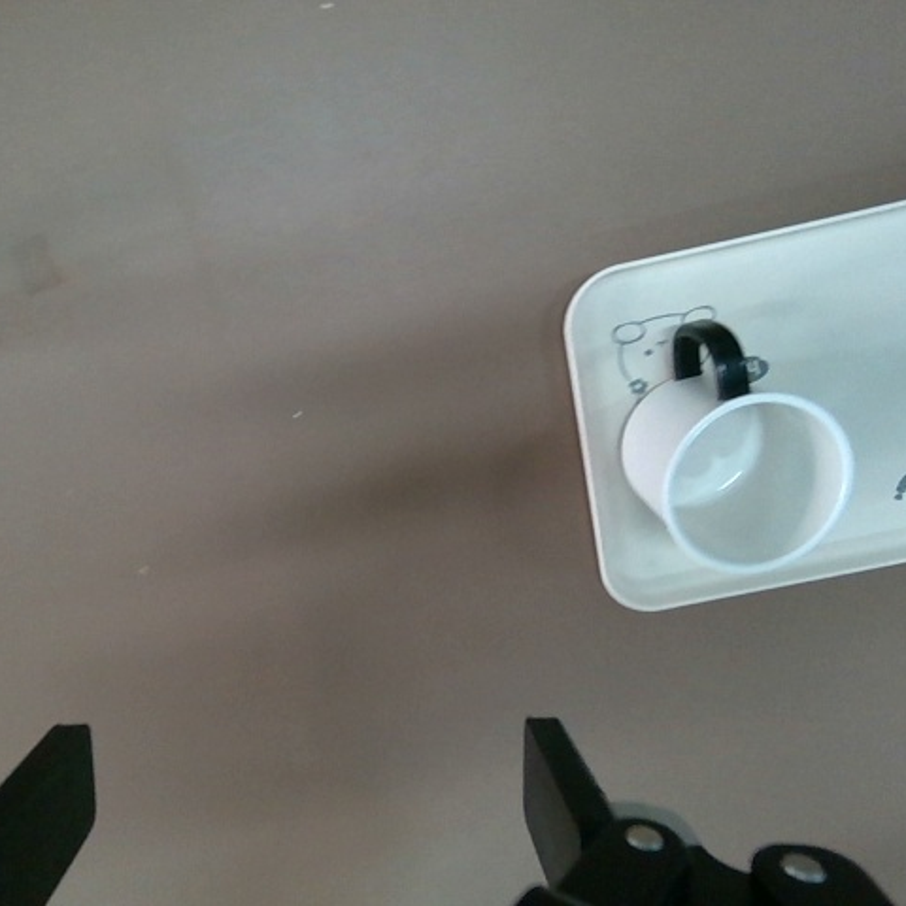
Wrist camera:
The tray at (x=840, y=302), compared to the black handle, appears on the right side in the image.
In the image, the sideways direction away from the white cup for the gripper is left.
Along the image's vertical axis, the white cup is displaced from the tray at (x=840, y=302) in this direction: down.
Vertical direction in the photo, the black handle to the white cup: down.
